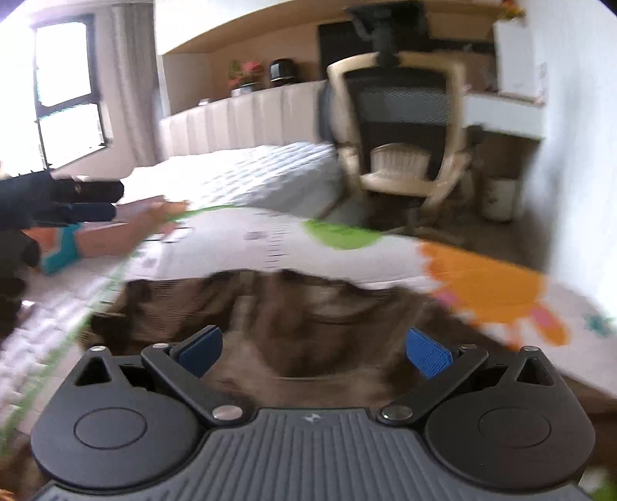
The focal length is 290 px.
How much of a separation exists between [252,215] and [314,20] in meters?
1.74

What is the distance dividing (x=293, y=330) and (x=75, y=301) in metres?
0.43

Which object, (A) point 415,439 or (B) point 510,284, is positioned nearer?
(A) point 415,439

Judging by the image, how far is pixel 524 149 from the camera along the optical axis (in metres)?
1.21

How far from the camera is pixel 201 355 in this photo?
105mm

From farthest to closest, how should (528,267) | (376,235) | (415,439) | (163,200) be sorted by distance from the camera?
(528,267), (163,200), (376,235), (415,439)

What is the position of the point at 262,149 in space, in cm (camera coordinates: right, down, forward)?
(-26.5, -59.9, 142.1)

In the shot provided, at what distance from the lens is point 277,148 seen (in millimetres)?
1336

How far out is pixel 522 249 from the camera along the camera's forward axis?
1255 mm

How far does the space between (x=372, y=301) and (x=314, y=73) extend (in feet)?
6.15

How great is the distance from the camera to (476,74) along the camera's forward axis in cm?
123.8

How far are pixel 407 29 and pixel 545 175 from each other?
87.9 centimetres

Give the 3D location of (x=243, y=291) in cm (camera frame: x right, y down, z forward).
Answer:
(-8.2, 3.4, 33.5)

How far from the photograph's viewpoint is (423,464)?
38 mm

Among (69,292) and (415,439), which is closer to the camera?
(415,439)

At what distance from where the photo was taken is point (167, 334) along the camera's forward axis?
0.918 ft

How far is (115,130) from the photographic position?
2.01 metres

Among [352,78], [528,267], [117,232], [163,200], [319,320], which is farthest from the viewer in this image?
[528,267]

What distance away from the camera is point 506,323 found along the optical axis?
24.5 centimetres

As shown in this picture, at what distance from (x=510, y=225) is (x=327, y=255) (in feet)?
5.40

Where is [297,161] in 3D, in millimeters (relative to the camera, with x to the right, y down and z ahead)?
(-54, -380, 1034)

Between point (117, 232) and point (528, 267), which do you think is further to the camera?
point (528, 267)

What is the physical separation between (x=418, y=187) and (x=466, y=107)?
565 millimetres
